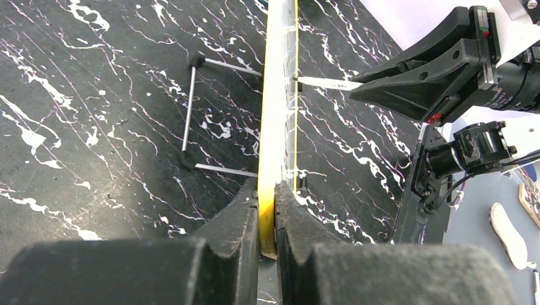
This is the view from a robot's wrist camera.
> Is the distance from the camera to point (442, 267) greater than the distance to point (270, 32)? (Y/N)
N.
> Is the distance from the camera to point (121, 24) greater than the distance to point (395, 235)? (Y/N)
N.
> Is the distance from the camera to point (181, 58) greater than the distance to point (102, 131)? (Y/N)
Y.
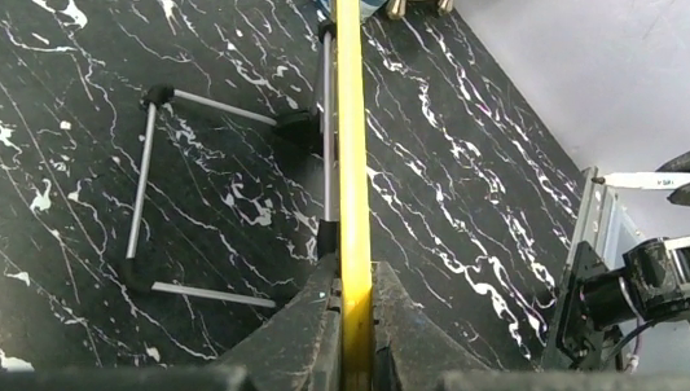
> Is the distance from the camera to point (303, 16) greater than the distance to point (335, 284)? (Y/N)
Y.
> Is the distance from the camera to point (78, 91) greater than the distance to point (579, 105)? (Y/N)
N.
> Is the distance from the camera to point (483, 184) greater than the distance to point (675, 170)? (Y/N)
Y.
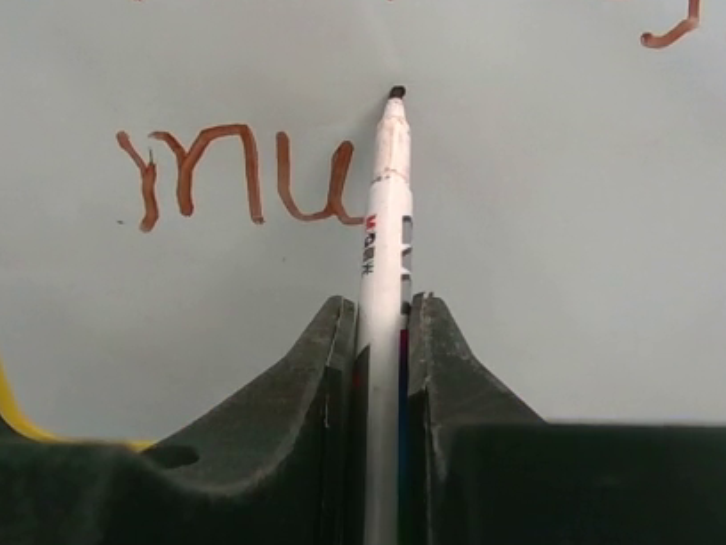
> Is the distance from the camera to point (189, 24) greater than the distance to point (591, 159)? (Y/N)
N.
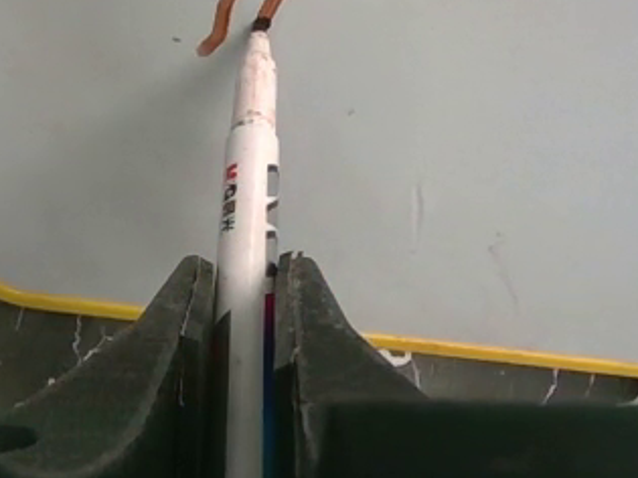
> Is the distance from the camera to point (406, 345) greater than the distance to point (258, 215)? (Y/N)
Y.
